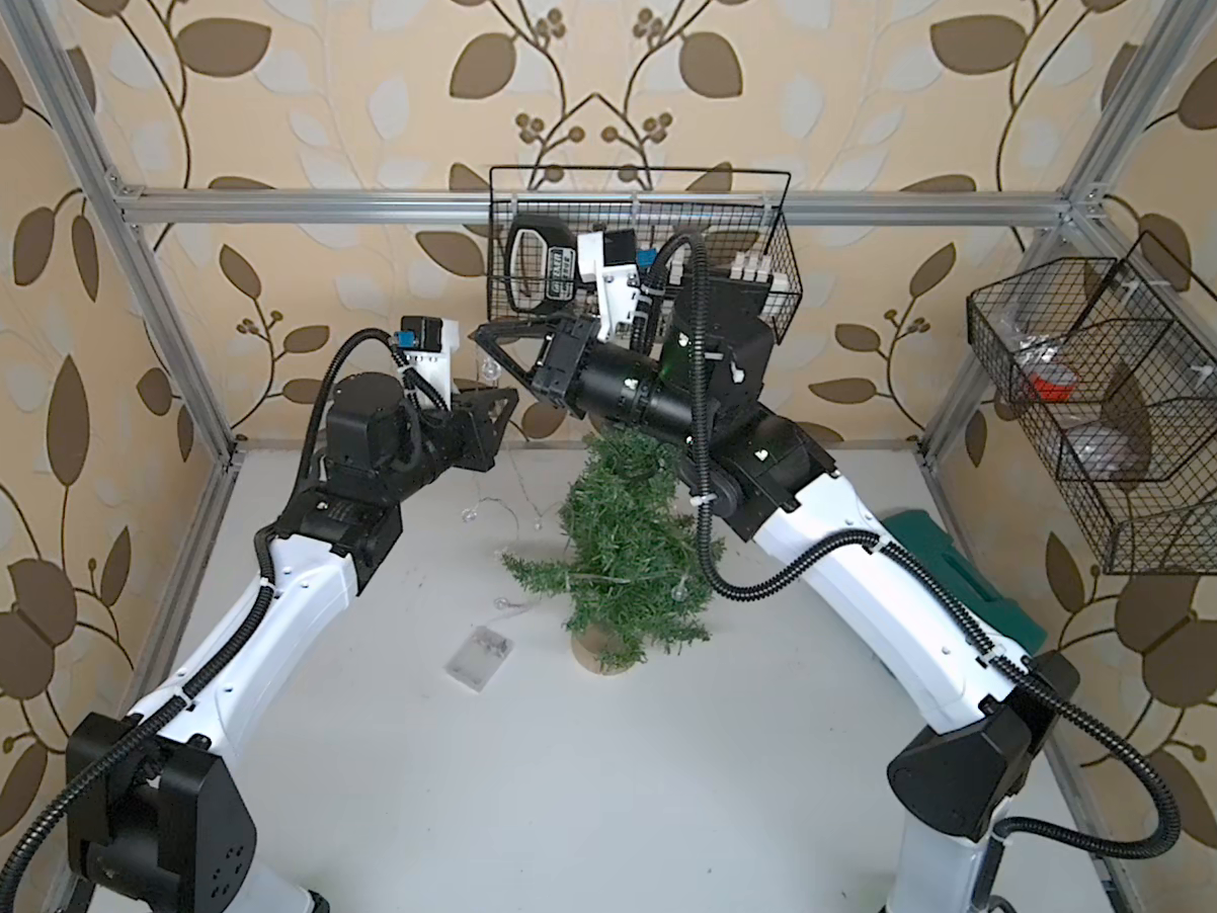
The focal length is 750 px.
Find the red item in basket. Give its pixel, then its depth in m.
(1052, 392), 0.836 m
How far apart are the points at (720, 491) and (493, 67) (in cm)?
59.8
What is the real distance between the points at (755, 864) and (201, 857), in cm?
63.0
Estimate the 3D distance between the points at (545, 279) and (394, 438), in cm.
36.4
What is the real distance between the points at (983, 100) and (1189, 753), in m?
0.752
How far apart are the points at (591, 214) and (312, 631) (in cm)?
64.8
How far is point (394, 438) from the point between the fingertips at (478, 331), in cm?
11.4
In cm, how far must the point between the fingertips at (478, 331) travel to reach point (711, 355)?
21.2
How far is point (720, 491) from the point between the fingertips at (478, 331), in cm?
24.4
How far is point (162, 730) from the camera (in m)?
0.441
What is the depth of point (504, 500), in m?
0.857
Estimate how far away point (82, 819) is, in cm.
44.5
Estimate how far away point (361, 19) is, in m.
0.795
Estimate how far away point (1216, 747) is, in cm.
76.0
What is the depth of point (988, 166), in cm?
91.4
